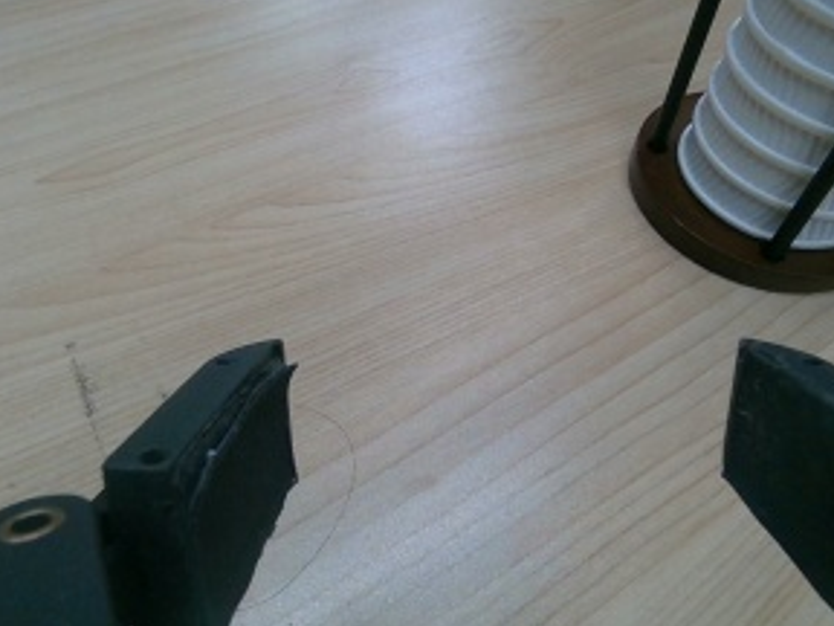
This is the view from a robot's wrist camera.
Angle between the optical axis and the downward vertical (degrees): 36 degrees
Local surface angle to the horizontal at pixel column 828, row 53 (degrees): 88 degrees
